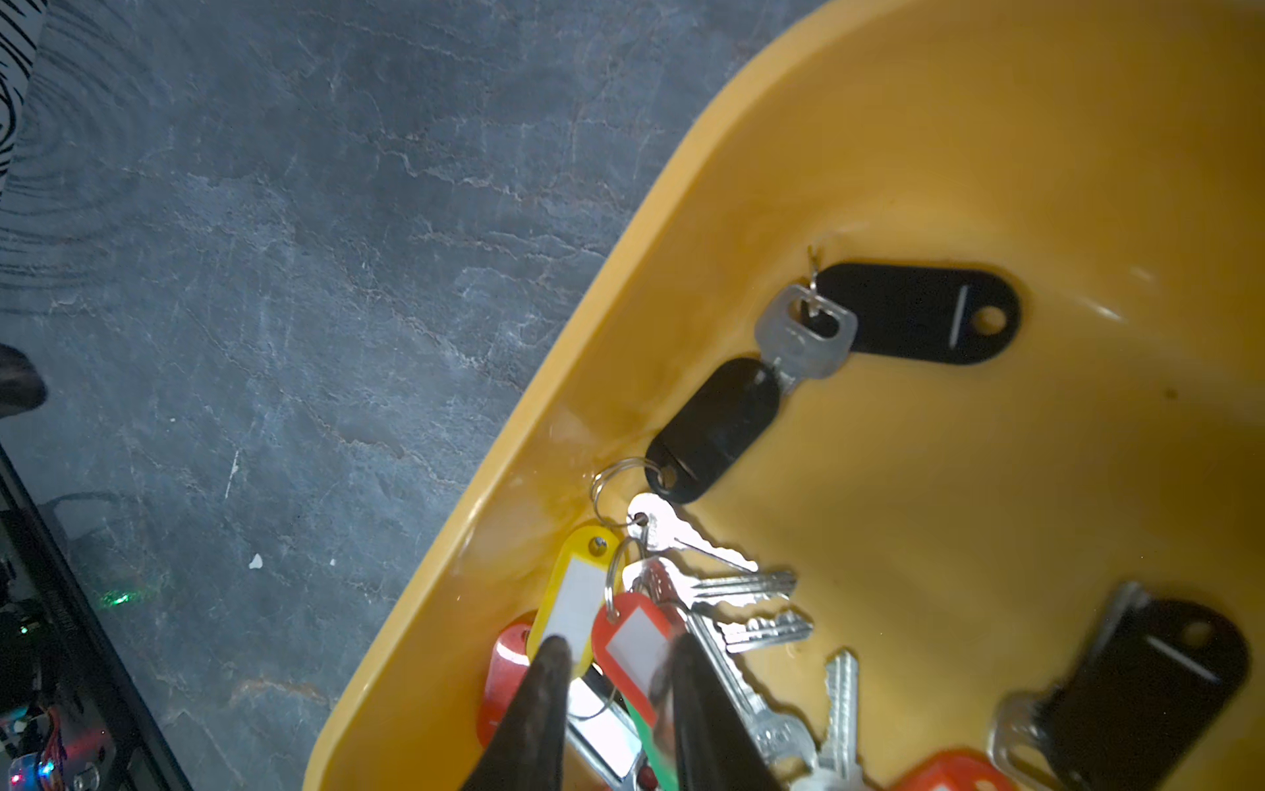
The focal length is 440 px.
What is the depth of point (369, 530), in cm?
19.2
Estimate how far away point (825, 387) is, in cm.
12.5
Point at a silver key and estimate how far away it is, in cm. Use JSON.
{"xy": [806, 355], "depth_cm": 12.4}
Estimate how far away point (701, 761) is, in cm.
6.5
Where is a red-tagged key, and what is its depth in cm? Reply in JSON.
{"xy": [634, 638], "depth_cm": 12.7}
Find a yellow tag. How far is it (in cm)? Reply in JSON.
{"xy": [577, 581], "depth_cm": 14.4}
